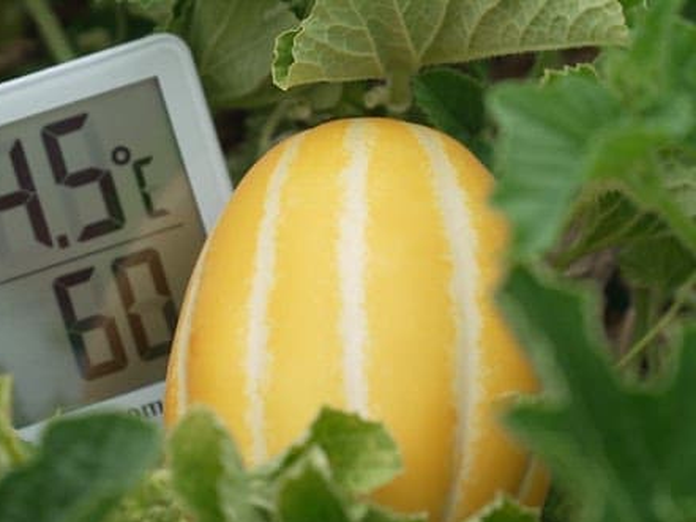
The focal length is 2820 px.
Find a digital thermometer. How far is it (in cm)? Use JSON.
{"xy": [33, 224], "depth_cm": 74.6}
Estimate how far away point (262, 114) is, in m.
0.816
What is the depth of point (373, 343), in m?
0.644
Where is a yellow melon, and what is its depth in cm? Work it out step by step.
Location: (363, 311)
Edges: (269, 153), (480, 503)
Size in pixels = √((480 - 269)² + (503 - 153)²) = 409 px
True size ≈ 9.5 cm
Distance from the camera = focal length × true size / size in pixels = 2820 × 9.5 / 409 = 65.5 cm
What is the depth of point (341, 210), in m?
0.665
